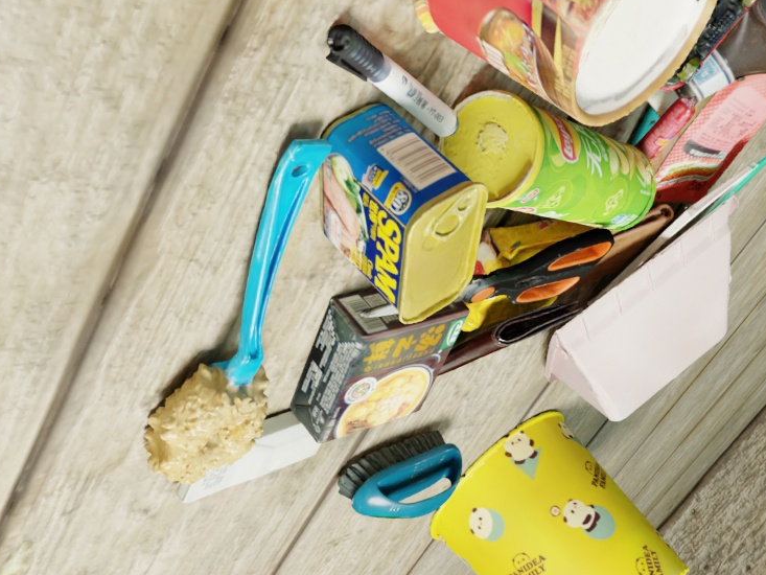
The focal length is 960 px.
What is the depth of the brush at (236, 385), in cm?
57.0
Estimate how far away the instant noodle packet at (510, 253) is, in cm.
78.6
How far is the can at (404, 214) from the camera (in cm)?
55.2
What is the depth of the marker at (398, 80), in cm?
52.8
